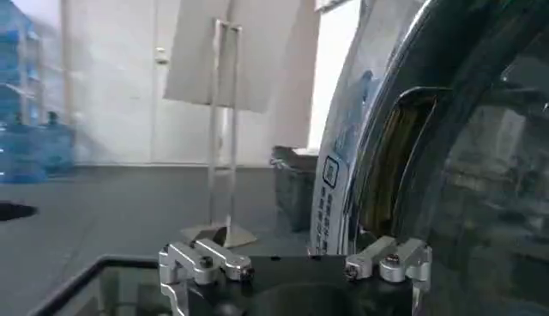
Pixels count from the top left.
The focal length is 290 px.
how far away is pixel <220, 300> from the camera in this shot
I need it in meters. A rough figure will do. -> About 0.11 m
